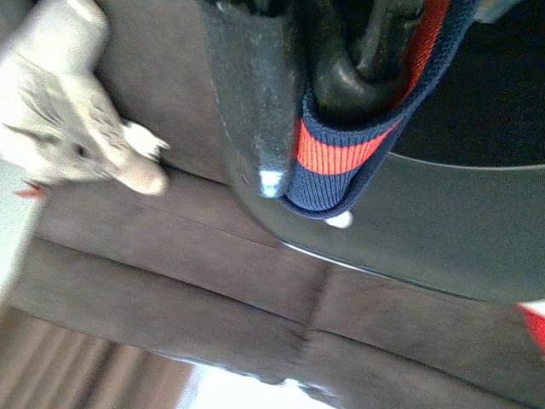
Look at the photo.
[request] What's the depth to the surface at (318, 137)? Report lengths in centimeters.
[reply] About 6cm.
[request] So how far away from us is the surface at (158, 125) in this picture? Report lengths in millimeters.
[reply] It's 677mm away.
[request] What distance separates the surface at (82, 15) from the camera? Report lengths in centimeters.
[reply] Looks like 51cm.
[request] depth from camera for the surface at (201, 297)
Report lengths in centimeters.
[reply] Around 91cm.
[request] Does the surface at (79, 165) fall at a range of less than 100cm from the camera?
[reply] Yes.
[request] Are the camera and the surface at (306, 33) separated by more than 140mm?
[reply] No.
